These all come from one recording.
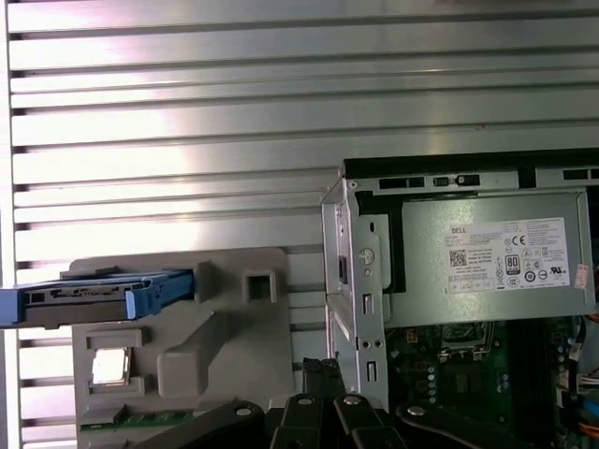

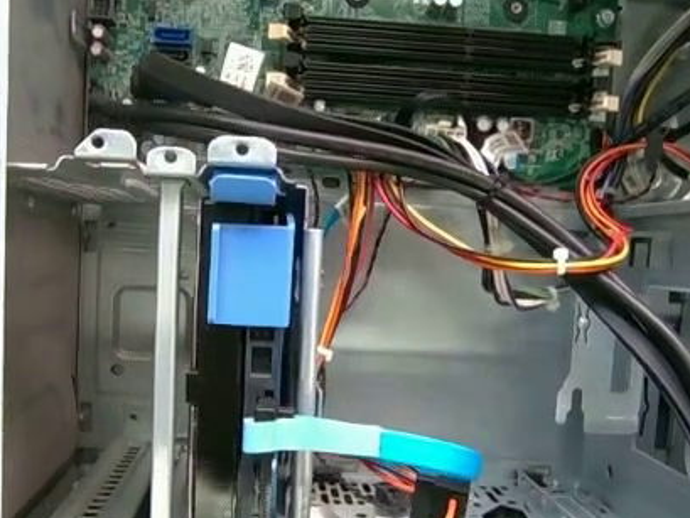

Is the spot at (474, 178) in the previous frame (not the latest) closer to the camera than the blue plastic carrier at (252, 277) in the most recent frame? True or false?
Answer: False
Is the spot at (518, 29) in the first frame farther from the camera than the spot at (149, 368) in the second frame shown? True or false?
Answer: True
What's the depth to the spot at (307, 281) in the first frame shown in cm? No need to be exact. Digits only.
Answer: 38
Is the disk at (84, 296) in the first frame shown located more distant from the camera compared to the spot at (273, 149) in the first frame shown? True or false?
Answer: False
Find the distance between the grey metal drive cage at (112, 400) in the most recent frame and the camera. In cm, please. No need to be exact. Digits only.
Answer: 32
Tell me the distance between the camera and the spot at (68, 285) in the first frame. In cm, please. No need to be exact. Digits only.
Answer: 23
